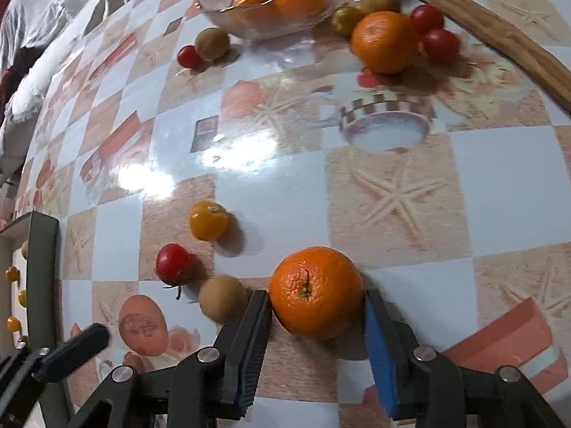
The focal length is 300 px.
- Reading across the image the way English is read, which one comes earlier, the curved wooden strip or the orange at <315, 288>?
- the orange
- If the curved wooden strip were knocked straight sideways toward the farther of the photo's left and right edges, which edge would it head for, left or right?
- left
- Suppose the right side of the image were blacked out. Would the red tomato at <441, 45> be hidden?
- yes
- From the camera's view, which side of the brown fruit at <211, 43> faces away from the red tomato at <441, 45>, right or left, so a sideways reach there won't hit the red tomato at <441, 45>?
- left
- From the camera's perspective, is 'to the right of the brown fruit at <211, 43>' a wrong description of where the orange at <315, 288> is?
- no
